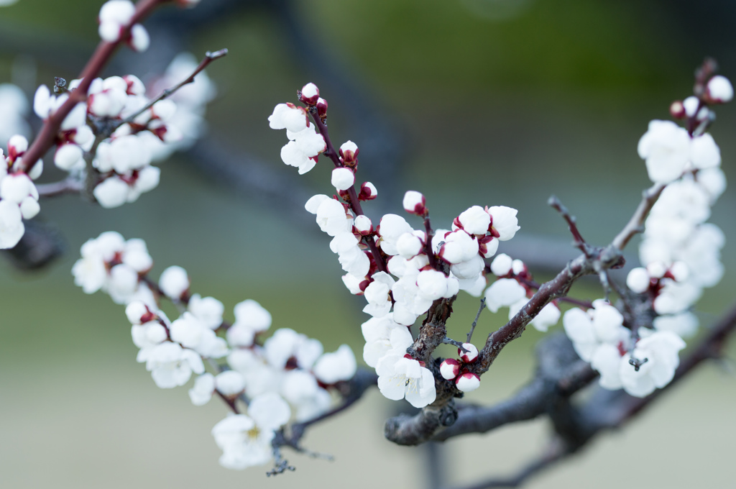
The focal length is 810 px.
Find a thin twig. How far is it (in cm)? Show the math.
Pixel: (350, 191)
Endpoints: (312, 106), (384, 271)
Size in pixels = sqrt((384 - 312)^2 + (271 - 106)^2) = 180 px
Actual size: about 6.0 cm
Distance from the camera = focal length * actual size / size in pixels = 810 * 6.0 / 180 = 27.0 cm
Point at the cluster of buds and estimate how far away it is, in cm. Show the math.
Pixel: (392, 253)
Endpoints: (302, 90), (469, 388)
Size in pixels = sqrt((469 - 302)^2 + (388 - 90)^2) = 342 px
Actual size: about 11.0 cm
Distance from the camera = focal length * actual size / size in pixels = 810 * 11.0 / 342 = 26.1 cm
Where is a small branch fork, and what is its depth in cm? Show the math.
Pixel: (509, 331)
Endpoints: (386, 436), (662, 187)
Size in pixels = sqrt((662 - 386)^2 + (436 - 187)^2) = 372 px
Actual size: about 12.6 cm
Distance from the camera = focal length * actual size / size in pixels = 810 * 12.6 / 372 = 27.4 cm
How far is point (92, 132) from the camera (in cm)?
30.7
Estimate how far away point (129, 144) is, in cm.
32.1
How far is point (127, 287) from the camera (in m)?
0.36
